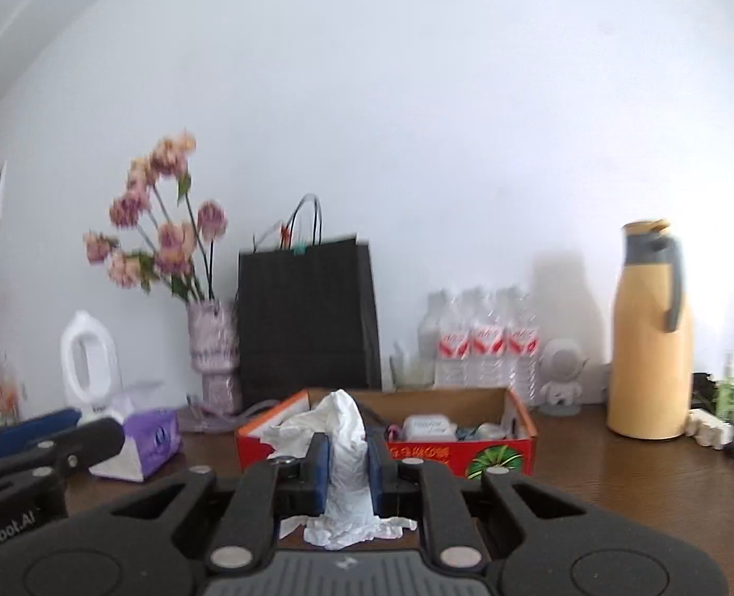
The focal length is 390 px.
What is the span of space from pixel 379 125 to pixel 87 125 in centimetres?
105.8

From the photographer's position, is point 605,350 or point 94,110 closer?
point 605,350

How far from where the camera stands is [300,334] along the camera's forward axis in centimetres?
67.5

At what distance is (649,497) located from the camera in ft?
0.93

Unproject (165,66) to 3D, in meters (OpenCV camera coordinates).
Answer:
(-0.584, -0.725, 0.912)

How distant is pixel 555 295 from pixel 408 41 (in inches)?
24.34

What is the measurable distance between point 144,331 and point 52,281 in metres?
0.56

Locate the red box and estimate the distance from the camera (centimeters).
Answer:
[482, 453], 33.8 centimeters

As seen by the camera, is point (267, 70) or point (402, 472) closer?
point (402, 472)

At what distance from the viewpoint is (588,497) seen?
1.028ft

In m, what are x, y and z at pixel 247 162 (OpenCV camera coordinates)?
(-0.267, -0.316, 0.829)

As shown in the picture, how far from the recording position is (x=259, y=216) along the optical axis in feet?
2.69

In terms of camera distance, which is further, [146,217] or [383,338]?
[146,217]

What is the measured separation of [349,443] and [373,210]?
667 mm

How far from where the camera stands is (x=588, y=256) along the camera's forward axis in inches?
25.38

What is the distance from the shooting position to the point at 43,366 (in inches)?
42.83

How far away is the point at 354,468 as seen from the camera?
12.1 cm

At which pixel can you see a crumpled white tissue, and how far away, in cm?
(343, 444), 12.5 cm

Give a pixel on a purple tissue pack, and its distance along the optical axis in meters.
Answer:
(150, 442), 0.438 meters

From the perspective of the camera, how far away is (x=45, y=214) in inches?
42.61
